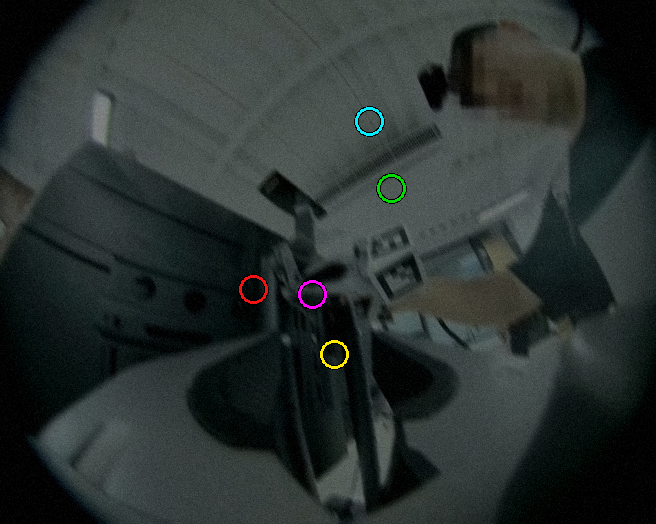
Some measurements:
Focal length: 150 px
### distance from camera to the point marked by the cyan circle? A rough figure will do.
It's roughly 111 centimeters from the lens.

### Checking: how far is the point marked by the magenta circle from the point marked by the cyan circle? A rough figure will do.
Around 163 centimeters.

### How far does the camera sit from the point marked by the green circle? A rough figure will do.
149 centimeters.

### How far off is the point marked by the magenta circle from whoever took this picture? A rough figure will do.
Its depth is about 23 centimeters.

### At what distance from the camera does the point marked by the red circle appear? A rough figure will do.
Depth: 24 centimeters.

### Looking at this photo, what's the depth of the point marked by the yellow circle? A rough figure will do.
Its depth is about 36 centimeters.

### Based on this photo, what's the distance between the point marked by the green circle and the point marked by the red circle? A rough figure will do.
Best guess: 168 centimeters.

